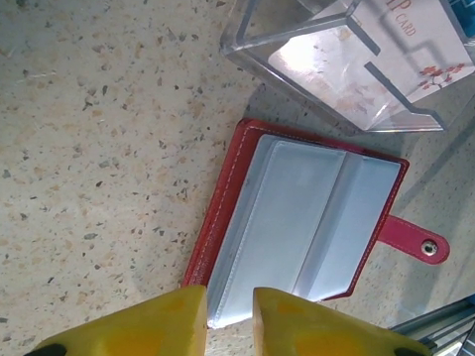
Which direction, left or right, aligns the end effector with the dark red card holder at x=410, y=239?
right
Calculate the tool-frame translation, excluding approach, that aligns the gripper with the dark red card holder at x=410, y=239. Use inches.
5 right; 4 down
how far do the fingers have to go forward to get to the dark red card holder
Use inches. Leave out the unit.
6
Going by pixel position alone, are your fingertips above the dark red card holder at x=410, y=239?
no
